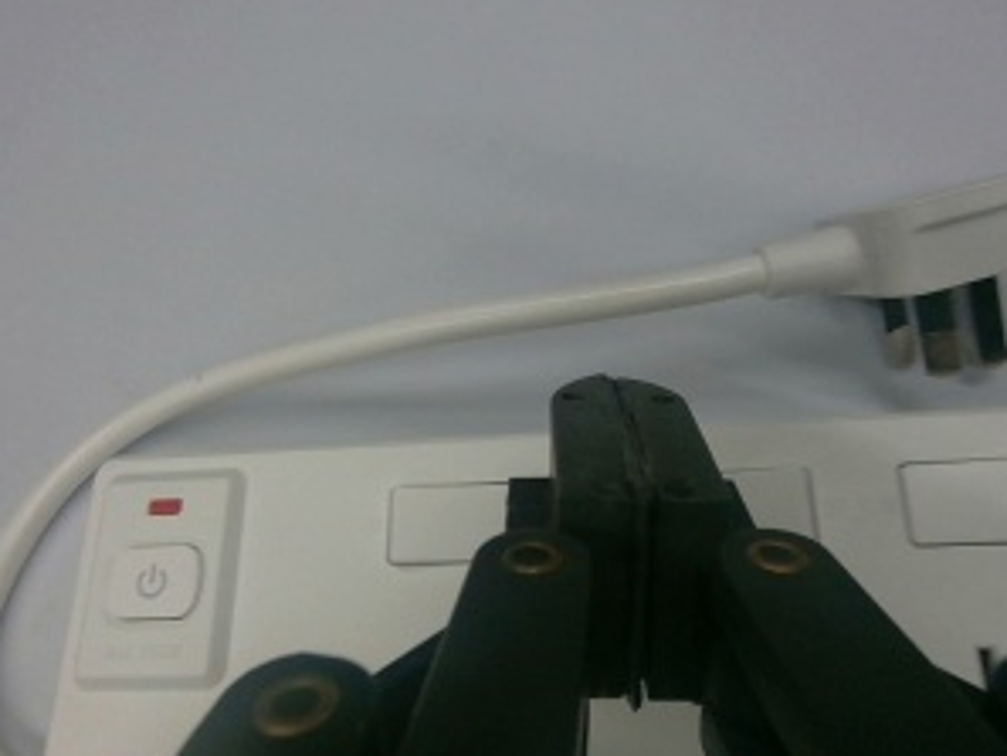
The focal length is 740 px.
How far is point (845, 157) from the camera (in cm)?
17.1
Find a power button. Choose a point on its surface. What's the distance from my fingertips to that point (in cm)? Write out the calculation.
Where the fingertips would meet: at (606, 438), depth ≈ 11.2 cm
Power button: at (157, 571), depth ≈ 13.4 cm
Ahead = object depth − fingertip depth = 13.4 − 11.2 = 2.2 cm
Right of the fingertips ≈ -8.0 cm
Down from the fingertips ≈ 2.6 cm
Total distance = √(ahead² + right² + down²) = √(2.2² + (-8.0)² + 2.6²) = 8.7 cm
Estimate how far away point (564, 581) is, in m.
0.068
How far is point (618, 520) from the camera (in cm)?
7.6
